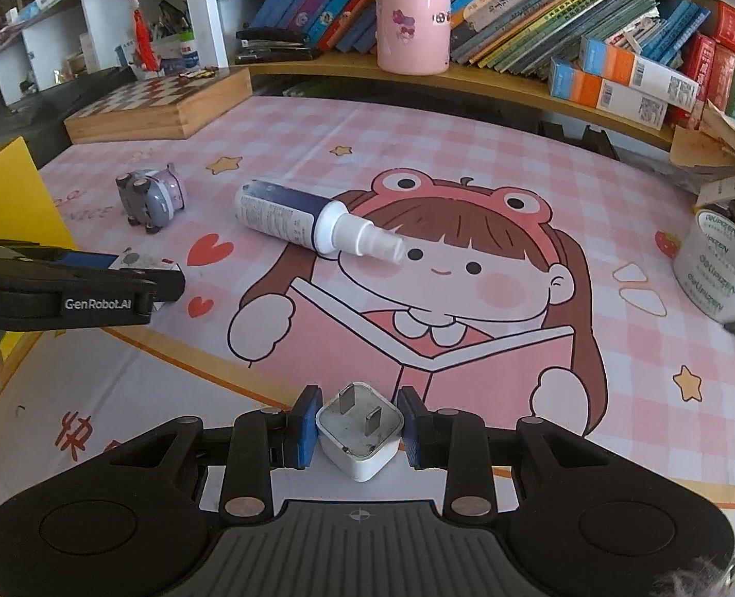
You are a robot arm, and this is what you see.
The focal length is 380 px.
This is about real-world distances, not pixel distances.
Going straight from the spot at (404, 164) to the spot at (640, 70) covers 29.6 centimeters.
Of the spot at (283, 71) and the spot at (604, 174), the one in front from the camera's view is the spot at (604, 174).
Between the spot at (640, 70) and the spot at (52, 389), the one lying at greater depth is the spot at (640, 70).
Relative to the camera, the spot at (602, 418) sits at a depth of 15.6 centimeters.
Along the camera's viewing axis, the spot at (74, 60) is 66.0 centimeters out.
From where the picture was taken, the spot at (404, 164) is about 30.7 centimeters away.
